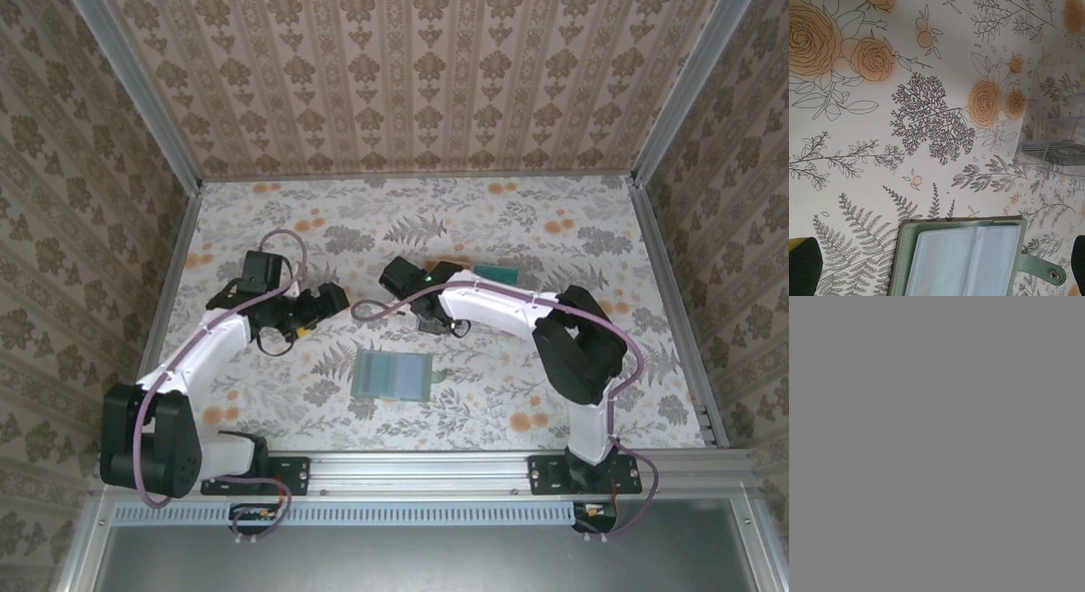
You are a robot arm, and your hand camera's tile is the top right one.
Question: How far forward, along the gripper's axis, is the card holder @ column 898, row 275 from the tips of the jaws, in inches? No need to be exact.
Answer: I'd say 3 inches.

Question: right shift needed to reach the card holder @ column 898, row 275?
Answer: no

